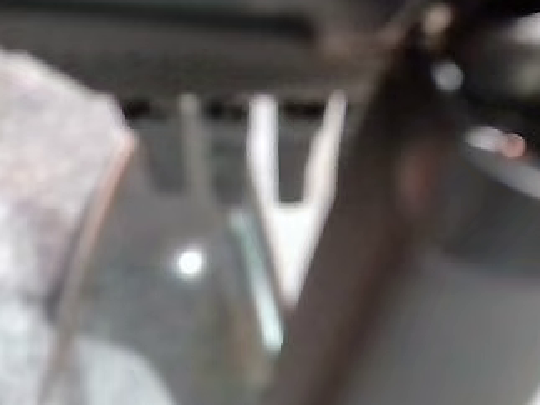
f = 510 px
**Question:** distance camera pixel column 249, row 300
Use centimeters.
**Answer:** about 25.4 centimeters

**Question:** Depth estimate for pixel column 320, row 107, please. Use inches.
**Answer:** about 3.9 inches

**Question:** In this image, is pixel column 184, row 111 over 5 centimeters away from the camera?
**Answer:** yes

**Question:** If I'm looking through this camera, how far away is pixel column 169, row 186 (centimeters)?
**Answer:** about 13.1 centimeters

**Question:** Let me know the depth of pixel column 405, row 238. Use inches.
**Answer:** about 2.0 inches

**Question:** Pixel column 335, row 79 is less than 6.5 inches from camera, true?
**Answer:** yes

